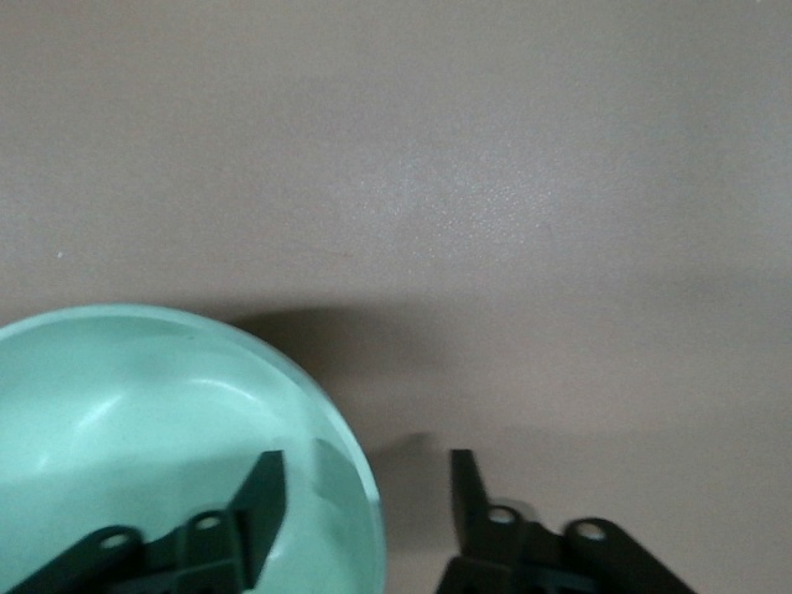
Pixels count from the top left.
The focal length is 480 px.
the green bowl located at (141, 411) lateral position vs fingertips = 3 in left
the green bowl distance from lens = 7 in
